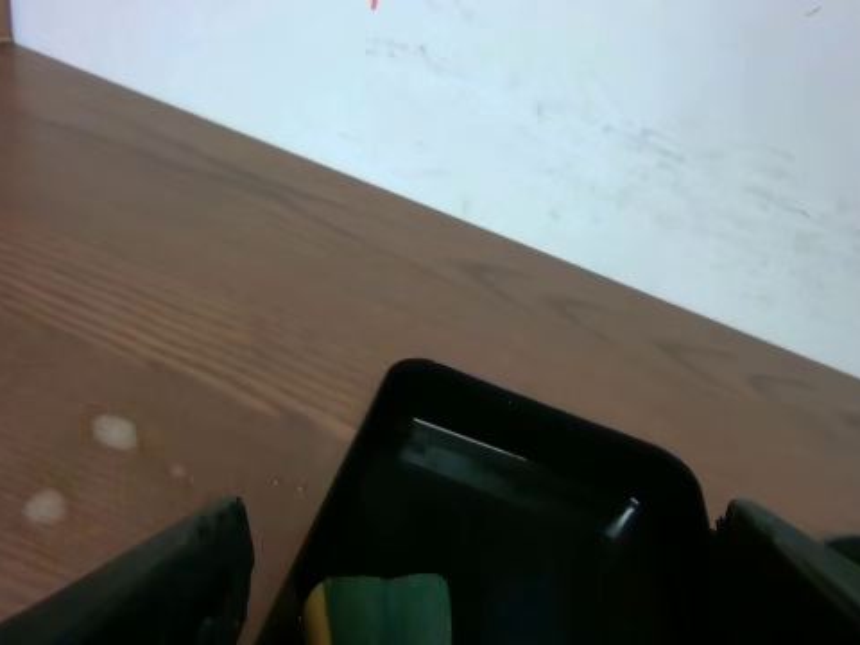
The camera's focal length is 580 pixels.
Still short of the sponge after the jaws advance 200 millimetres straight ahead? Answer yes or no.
No.
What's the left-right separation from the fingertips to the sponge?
Approximately 40 millimetres to the left.
